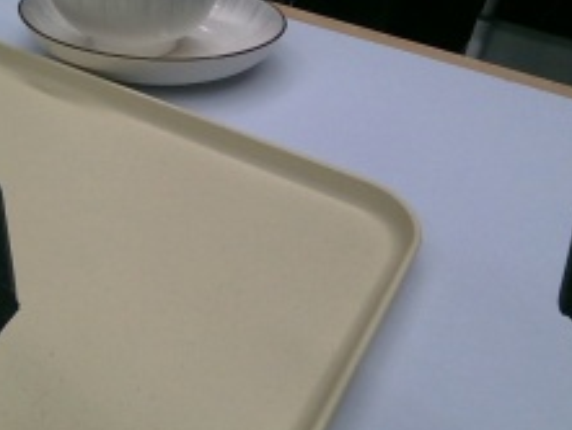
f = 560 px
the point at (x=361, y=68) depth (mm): 406
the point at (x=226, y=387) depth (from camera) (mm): 181
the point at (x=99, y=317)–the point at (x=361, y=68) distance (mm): 282
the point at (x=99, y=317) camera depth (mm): 193
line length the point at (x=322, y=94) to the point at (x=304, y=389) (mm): 224
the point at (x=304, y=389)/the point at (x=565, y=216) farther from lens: point at (x=565, y=216)
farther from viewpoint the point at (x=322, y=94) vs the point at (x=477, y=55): point at (x=477, y=55)
